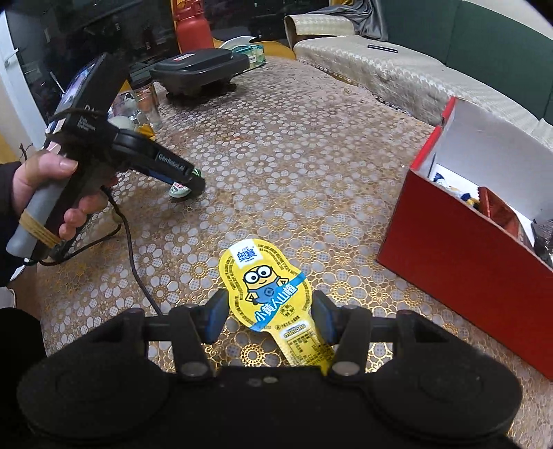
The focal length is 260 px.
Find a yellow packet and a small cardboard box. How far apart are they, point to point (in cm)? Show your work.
Yellow packet: pixel (269, 293), depth ≈ 14.9 cm
Small cardboard box: pixel (438, 244), depth ≈ 15.3 cm
Gap across the image ≈ 12.1 cm
Depth gap = 15.3 − 14.9 = 0.4 cm
Total distance = √(gap across the image² + depth gap²) = √(12.1² + 0.4²) = 12.1 cm
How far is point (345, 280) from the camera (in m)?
0.22
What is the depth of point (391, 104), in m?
0.89
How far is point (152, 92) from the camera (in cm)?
41.4
